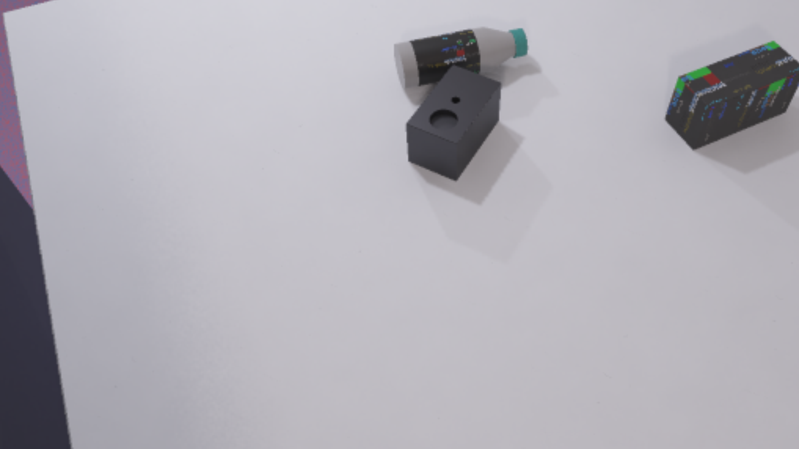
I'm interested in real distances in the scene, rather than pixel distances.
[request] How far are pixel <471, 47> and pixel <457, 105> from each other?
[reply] Approx. 3.8 inches.
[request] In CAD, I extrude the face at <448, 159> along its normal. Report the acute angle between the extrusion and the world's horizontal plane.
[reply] Approx. 0°.
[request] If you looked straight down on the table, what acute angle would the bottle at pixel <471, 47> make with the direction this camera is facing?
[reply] Approx. 80°.
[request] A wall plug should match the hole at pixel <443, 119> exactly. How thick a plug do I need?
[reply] Approx. 1.1 inches.
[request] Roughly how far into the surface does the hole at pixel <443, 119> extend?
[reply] Approx. 0.3 inches.
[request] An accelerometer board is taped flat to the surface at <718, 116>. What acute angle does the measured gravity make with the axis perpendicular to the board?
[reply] Approx. 90°.
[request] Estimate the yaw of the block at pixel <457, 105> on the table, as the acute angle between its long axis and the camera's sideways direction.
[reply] Approx. 59°.
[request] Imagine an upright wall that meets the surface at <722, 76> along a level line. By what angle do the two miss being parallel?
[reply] Approx. 90°.
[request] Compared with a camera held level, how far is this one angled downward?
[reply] Approx. 54°.
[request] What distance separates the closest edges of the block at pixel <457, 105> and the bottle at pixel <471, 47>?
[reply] Approx. 0.8 inches.
